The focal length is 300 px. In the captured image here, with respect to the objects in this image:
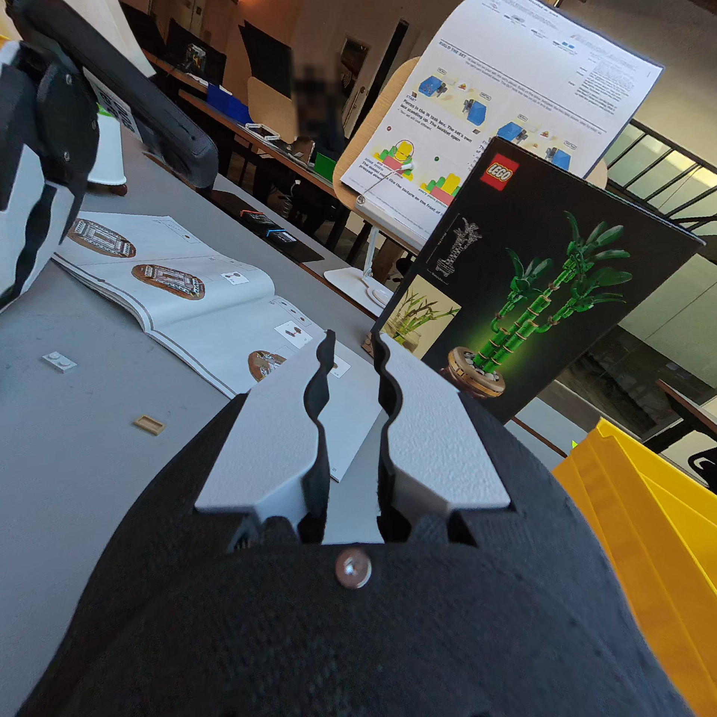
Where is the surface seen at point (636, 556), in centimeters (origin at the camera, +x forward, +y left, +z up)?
(21.9, -20.2, -14.4)

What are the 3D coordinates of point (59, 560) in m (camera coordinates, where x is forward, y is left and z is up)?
(0.129, 0.128, -0.086)

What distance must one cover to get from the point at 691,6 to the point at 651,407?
384.5 cm

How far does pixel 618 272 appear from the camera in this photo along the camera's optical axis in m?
0.26

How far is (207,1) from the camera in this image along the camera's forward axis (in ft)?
15.26

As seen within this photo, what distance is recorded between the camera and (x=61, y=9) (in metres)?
0.17

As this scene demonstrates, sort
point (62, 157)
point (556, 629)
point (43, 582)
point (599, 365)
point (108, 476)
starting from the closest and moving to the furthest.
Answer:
point (556, 629), point (43, 582), point (108, 476), point (62, 157), point (599, 365)

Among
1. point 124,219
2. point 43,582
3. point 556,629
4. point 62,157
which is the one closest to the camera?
point 556,629

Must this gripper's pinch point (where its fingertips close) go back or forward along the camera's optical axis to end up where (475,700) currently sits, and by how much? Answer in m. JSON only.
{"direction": "back", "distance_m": 0.115}

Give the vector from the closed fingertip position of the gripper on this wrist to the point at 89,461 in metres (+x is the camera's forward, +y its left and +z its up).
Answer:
(0.007, 0.142, -0.068)

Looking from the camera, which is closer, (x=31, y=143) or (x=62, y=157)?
(x=31, y=143)

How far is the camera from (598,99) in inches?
15.49

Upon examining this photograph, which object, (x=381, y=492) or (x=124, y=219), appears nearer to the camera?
(x=381, y=492)

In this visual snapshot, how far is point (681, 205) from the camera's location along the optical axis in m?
3.29

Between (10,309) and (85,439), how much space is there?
4.73 inches

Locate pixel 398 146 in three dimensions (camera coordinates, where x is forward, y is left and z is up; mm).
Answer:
(444, -59, 313)

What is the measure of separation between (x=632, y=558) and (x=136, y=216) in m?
0.59

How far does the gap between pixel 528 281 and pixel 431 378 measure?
248 millimetres

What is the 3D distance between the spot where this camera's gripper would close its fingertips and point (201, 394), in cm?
14.3

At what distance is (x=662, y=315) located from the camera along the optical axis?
3.35 m

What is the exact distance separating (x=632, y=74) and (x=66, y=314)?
2.323ft

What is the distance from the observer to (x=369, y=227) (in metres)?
2.04

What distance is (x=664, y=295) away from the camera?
3.28m

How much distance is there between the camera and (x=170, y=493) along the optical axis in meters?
0.07

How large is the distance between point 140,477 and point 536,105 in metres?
0.59

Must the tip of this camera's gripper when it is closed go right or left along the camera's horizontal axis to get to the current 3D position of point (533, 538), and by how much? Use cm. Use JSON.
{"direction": "right", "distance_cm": 3.5}
